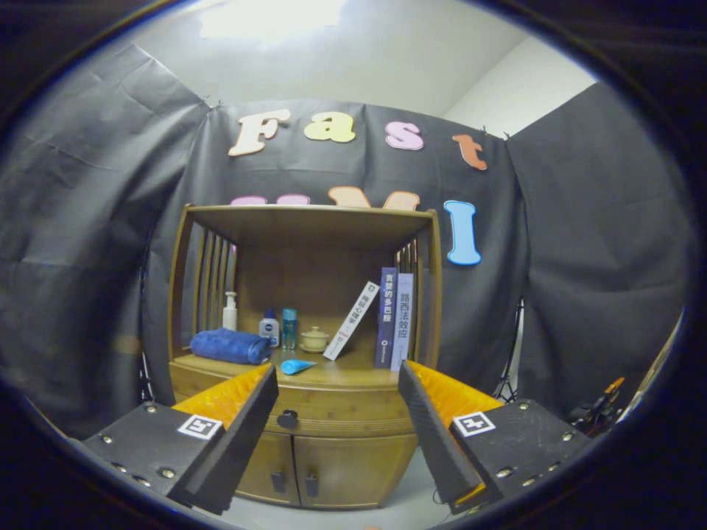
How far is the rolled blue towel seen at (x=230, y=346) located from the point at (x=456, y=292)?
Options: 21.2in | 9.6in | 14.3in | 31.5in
31.5in
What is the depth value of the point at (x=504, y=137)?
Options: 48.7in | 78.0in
48.7in
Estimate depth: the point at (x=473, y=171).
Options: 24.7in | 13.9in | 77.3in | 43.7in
43.7in
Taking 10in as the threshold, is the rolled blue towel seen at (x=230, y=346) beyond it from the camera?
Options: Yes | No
Yes
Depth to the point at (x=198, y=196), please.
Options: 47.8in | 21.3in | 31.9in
31.9in
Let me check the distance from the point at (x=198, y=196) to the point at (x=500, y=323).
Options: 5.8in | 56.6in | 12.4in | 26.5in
56.6in
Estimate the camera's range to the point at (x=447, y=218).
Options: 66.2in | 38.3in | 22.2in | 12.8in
38.3in
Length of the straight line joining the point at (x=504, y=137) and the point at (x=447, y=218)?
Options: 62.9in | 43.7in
43.7in
